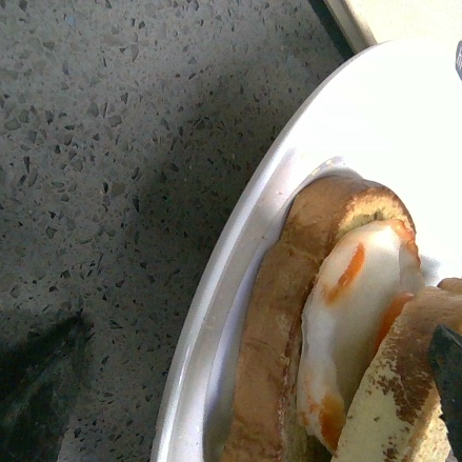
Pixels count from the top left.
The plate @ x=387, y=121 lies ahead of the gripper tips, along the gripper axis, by 6.3 centimetres.
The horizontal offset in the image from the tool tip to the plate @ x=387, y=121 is 4.7 centimetres right.
